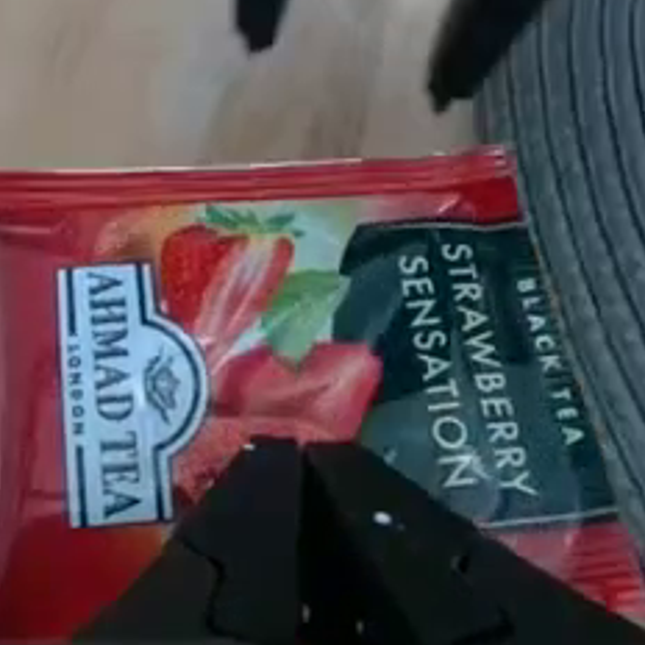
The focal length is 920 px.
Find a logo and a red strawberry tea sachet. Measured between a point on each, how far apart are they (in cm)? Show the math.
Logo: pixel (134, 365), depth: about 11.0 cm
Red strawberry tea sachet: pixel (301, 301), depth: about 11.6 cm
Gap across the image: about 2.2 cm
Depth gap = 11.6 - 11.0 = 0.6 cm
Straight-line distance = sqrt(gap across the image^2 + depth gap^2) = sqrt(2.2^2 + 0.6^2) = 2.3 cm
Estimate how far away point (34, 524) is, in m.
0.10
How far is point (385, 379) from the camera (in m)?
0.11
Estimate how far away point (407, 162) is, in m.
0.13
